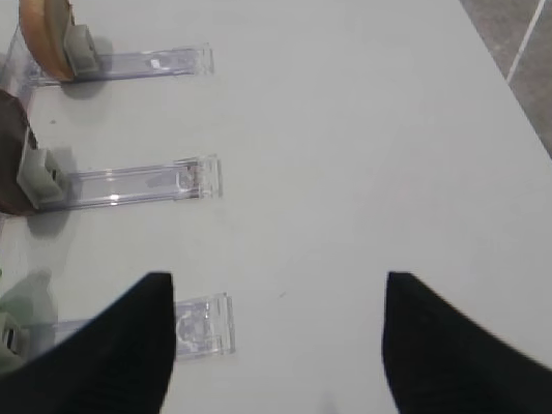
Q: Estimate the camera's range to point column 185, row 295.
[A] 7.8 inches
[B] 13.7 inches
A: [B]
Q: When you look at this photo, can you tell me which of the two, point column 166, row 58 or point column 153, row 392, is positioned farther away from the camera that took it?
[A] point column 166, row 58
[B] point column 153, row 392
A: [A]
Q: how far is point column 384, row 136 from point column 166, row 58 in real life
[A] 9.0 inches
[B] 5.8 inches
[C] 13.9 inches
A: [A]
Q: depth from camera for point column 90, row 347
[A] 6.0 inches
[B] 3.3 inches
[C] 1.8 inches
[D] 1.0 inches
A: [B]
Q: Say whether point column 384, row 136 sits closer to the lens than point column 201, row 19 does.
[A] Yes
[B] No
A: [A]
Q: Looking at this photo, what's the depth of point column 90, row 99?
[A] 18.2 inches
[B] 8.4 inches
A: [A]
